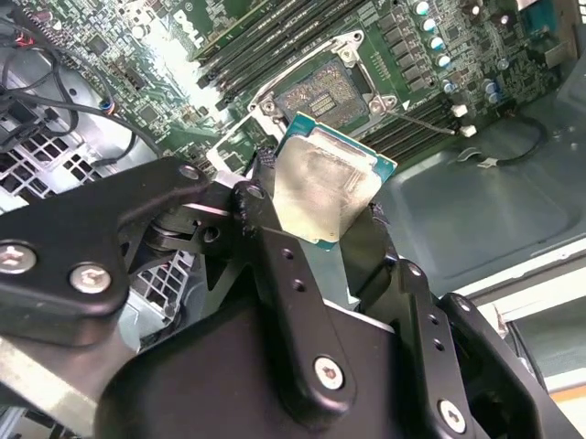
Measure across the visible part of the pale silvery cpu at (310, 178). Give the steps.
Real span ≈ 4.3 cm
Endpoints: (275, 157), (363, 210)
Span in the image = √((363 - 275)² + (210 - 157)²) = 103 px
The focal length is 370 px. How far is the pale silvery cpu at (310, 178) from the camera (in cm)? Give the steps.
Distance from the camera = focal length · real span / span in the image = 370 · 4.3 / 103 = 15.4 cm
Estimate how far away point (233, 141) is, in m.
0.31
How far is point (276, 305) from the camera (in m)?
0.07
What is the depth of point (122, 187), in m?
0.08
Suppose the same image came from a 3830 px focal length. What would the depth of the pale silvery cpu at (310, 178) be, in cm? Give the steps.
Distance from the camera = focal length · real span / span in the image = 3830 · 4.3 / 103 = 159.9 cm
